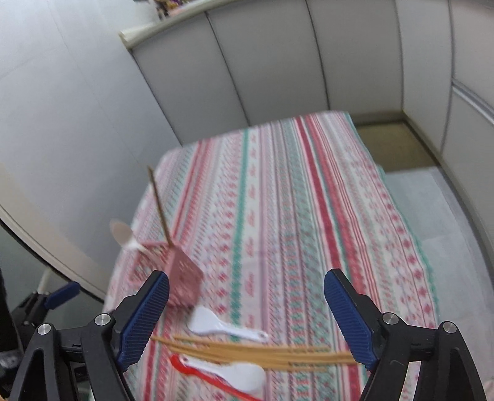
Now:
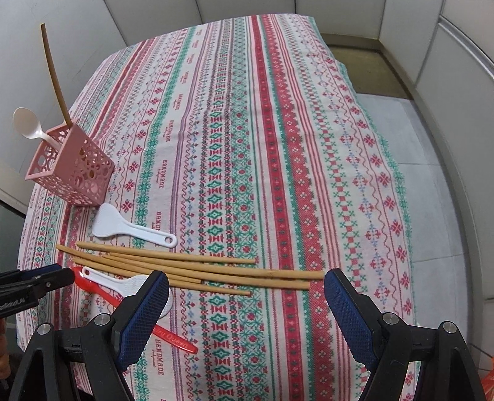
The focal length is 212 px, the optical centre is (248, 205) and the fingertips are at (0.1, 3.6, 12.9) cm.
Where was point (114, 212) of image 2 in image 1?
[209, 314]
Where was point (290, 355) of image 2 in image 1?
out of view
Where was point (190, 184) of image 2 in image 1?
[275, 294]
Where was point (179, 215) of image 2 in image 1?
[269, 318]
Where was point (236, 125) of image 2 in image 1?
[306, 244]
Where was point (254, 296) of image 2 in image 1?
[328, 371]
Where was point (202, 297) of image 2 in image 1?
[289, 375]
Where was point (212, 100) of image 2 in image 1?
[282, 219]
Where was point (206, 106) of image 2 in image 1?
[278, 225]
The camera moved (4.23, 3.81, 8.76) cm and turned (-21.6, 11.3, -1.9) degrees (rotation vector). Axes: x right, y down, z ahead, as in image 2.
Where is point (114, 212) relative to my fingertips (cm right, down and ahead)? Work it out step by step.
Same point in image 1: (209, 314)
Lens distortion: too large to triangulate
Depth ≈ 22.7 cm
Right of the camera ≈ -16.8 cm
Down from the camera ≈ 0.9 cm
Offset = (right, down, depth) - fingertips = (-16.8, 0.9, 22.7) - (0.1, 3.6, 12.9) = (-16.9, -2.7, 9.8) cm
Between the fingers? no
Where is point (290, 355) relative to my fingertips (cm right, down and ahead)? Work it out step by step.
Same point in image 1: out of view, so can't triangulate
Depth ≈ 15.6 cm
Right of the camera ≈ 3.8 cm
Down from the camera ≈ 13.7 cm
Offset = (right, down, depth) - fingertips = (3.8, 13.7, 15.6) - (0.1, 3.6, 12.9) = (3.7, 10.1, 2.7) cm
Between the fingers? no
